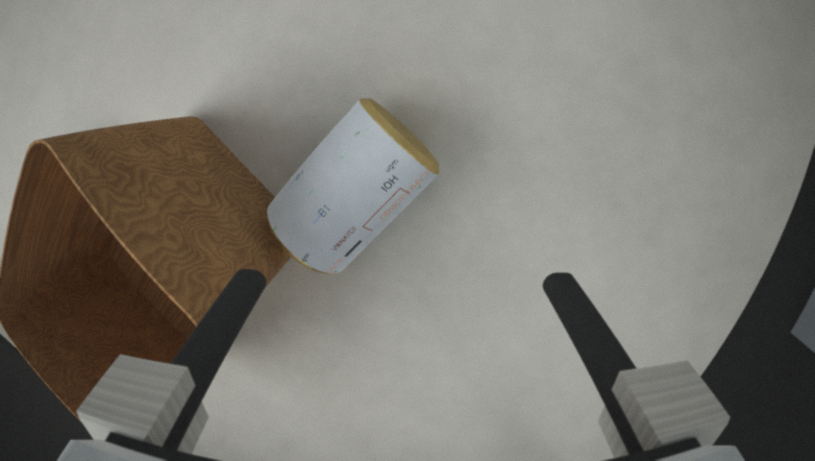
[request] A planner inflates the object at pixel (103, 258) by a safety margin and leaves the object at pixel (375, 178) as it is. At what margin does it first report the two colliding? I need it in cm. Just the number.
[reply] 0.8
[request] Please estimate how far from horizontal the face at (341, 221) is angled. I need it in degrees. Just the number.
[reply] 16
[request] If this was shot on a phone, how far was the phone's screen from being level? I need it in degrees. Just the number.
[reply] 18
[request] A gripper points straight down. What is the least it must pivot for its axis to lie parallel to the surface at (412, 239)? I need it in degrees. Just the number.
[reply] 90
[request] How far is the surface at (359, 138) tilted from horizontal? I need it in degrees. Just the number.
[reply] 26
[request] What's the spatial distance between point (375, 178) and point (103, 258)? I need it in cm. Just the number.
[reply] 33.4
